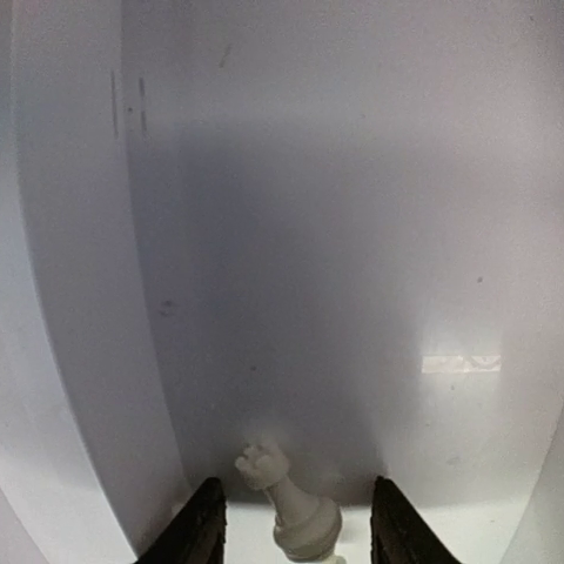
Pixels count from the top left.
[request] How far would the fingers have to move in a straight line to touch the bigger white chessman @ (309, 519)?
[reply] Estimated at 6 millimeters.
